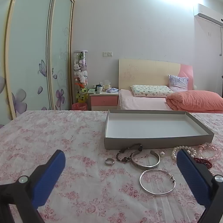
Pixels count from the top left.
For the log: distance between the surface at (x=190, y=84) and the grey shallow box seen at (x=157, y=143)? [metres]
=> Around 2.498 metres, point to point.
For the log: distance between the surface at (x=177, y=103) and the silver cuff seen at (x=145, y=160)? [metres]
=> Around 1.340 metres, point to point.
For the log: distance between the surface at (x=196, y=122) and the cloth-covered table seen at (x=34, y=146)? [metres]
=> Around 0.541 metres, point to point.
